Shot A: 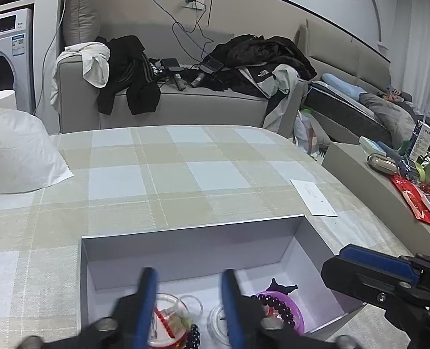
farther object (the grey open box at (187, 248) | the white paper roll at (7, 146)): white paper roll
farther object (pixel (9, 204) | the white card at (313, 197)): white card at (313, 197)
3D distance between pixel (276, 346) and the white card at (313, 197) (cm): 33
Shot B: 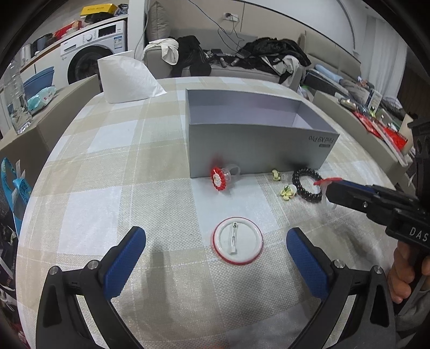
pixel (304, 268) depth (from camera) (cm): 7
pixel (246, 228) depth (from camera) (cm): 14
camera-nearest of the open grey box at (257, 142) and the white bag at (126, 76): open grey box
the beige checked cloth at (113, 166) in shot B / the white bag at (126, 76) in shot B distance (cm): 24
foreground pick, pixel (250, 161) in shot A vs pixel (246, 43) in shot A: pixel (250, 161) in shot A
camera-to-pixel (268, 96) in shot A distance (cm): 139
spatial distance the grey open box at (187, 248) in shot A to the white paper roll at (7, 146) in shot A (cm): 26
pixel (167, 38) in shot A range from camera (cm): 148
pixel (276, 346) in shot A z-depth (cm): 6
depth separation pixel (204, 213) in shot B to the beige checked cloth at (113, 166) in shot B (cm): 3
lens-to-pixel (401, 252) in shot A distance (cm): 30
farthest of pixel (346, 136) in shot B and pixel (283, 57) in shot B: pixel (283, 57) in shot B
